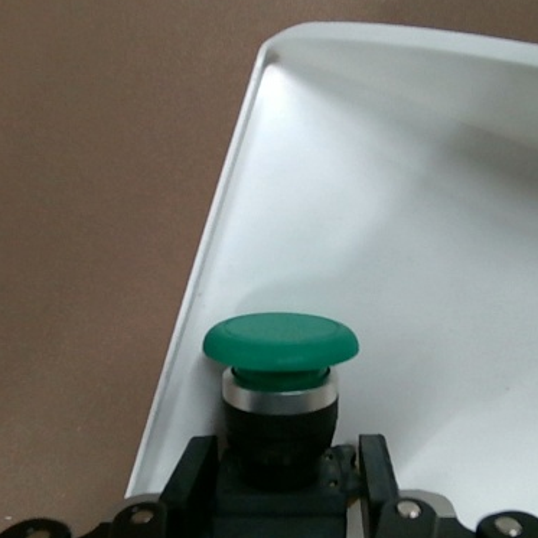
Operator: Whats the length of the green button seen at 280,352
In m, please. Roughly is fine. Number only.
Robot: 0.04
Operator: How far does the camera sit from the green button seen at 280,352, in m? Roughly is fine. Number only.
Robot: 0.14
